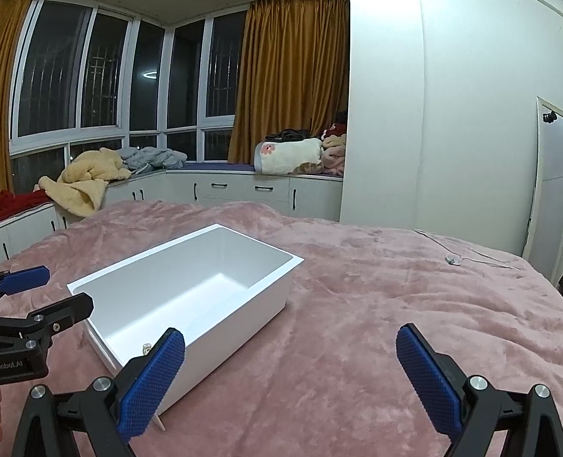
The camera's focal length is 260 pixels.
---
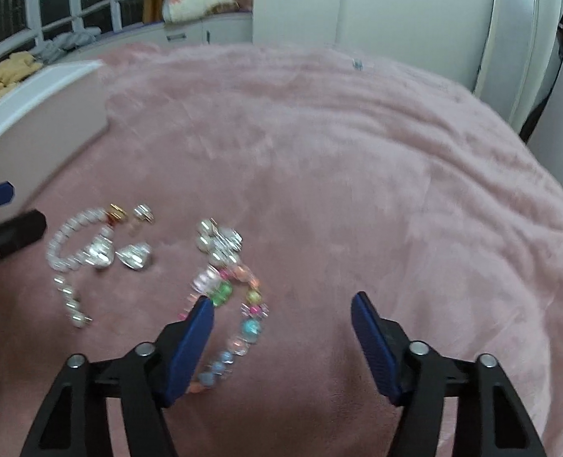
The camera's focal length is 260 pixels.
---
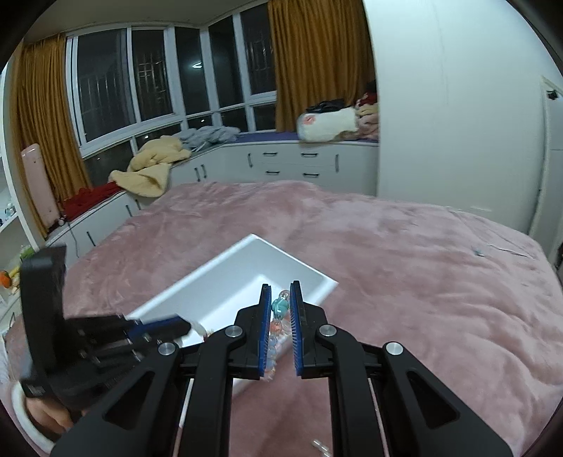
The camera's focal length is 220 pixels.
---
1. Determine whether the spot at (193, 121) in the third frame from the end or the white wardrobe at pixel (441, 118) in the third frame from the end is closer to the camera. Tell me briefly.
The white wardrobe at pixel (441, 118) in the third frame from the end, it seems.
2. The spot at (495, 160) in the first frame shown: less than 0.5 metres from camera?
No.
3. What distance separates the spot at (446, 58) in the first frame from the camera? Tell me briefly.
About 0.96 metres.
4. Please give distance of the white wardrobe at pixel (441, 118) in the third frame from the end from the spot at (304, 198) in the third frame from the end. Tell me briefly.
Looks like 1.01 metres.
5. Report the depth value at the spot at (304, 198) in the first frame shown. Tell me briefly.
Approximately 1.74 metres.
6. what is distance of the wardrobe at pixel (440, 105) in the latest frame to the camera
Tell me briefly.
The depth is 0.73 metres.
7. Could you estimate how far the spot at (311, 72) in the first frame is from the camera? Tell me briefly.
Roughly 1.92 metres.
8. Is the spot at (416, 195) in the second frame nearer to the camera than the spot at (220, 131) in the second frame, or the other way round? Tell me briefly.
That would be the spot at (416, 195) in the second frame.
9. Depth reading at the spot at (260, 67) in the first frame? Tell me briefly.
1.95 metres, roughly.
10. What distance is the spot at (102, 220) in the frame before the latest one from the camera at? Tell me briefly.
Approximately 0.18 metres.
